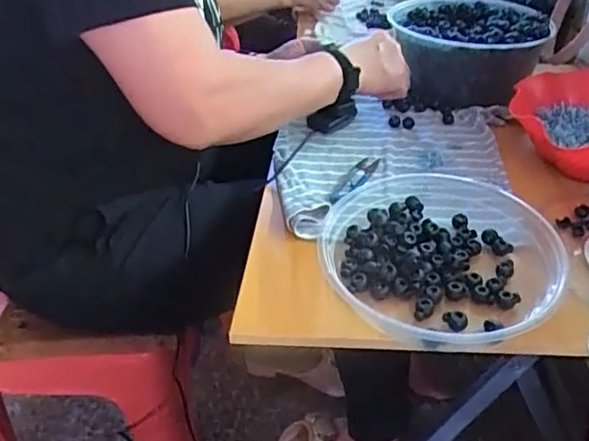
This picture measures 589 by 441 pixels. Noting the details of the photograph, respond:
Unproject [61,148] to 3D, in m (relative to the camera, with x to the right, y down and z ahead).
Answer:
(-0.283, -0.089, 0.727)

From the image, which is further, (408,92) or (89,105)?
(408,92)

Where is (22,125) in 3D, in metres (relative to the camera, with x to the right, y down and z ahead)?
(-0.323, -0.114, 0.714)

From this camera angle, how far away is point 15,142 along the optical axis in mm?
745

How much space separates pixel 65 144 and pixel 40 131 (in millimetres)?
31

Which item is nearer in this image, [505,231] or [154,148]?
[505,231]

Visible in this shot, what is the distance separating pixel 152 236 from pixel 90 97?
0.538ft

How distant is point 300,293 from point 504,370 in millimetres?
346

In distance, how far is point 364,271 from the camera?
0.514 m

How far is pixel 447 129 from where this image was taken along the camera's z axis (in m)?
0.794

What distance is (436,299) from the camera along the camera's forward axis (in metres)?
0.492

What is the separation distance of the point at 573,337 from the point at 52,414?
1024mm

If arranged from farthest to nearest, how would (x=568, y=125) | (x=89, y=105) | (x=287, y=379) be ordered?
(x=287, y=379) > (x=568, y=125) > (x=89, y=105)

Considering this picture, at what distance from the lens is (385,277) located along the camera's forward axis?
50.1 centimetres

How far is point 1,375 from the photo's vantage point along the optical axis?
2.631 ft

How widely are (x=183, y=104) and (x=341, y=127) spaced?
243 mm

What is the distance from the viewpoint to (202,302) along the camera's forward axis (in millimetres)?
734

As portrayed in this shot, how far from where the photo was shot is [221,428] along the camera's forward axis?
3.446 feet

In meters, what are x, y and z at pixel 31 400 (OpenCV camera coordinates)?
(-0.508, 0.349, 1.195)

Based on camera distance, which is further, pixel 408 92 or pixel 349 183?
pixel 408 92

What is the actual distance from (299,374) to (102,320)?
0.439 m

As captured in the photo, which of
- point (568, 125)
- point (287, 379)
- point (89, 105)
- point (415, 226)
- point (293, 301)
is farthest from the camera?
point (287, 379)

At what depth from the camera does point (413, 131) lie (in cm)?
78.7
